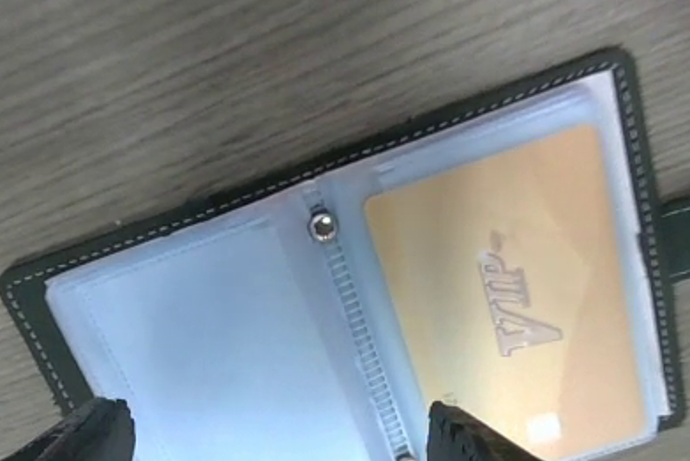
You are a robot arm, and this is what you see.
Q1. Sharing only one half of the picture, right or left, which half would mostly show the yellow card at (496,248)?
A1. right

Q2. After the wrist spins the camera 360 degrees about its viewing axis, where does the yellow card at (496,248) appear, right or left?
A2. right

